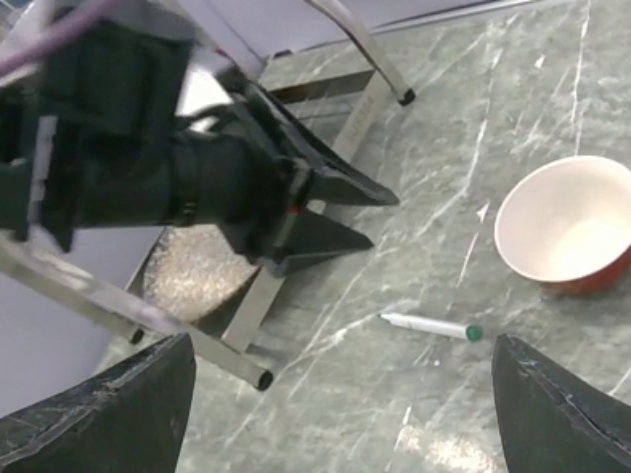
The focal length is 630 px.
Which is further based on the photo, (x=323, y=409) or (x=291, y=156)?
(x=323, y=409)

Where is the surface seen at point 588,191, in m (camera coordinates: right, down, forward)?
(0.224, -0.037, 0.504)

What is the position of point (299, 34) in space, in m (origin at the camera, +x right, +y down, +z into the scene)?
(-0.024, -0.320, 1.025)

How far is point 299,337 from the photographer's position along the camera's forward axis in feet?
2.198

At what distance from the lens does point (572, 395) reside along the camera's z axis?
99 millimetres

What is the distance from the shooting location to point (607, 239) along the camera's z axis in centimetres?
48.9

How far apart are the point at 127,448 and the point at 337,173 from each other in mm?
297

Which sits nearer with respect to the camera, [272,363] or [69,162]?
[69,162]

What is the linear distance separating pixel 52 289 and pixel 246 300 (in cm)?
17.6

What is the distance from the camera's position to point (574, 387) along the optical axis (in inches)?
4.10

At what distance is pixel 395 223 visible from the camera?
26.67 inches

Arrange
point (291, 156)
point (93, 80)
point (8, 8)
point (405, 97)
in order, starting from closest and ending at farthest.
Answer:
point (93, 80) < point (291, 156) < point (8, 8) < point (405, 97)

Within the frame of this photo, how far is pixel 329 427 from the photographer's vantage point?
0.581m

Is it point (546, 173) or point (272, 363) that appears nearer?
point (546, 173)

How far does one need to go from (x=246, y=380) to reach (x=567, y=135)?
0.403m

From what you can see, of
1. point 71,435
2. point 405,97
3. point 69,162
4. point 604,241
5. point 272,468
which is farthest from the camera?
point 405,97

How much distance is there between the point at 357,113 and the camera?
722 mm

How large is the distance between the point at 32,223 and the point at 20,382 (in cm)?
60.4

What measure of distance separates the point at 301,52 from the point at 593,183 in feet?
2.119

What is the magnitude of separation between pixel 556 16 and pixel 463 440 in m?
0.491

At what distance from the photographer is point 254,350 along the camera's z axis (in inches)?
27.53

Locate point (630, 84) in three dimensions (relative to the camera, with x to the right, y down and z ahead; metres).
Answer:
(0.303, -0.147, 0.592)

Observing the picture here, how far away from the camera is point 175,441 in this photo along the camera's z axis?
137 millimetres
